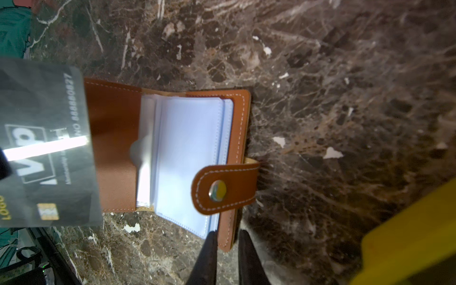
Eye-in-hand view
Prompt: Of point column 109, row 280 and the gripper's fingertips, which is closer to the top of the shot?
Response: the gripper's fingertips

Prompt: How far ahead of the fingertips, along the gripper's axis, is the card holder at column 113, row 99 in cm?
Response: 6.8

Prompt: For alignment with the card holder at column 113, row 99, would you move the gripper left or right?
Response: left

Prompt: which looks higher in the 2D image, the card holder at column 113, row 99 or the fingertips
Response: the card holder at column 113, row 99

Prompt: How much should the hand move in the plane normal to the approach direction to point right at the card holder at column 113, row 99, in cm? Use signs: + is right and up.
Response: -8.8, 6.3

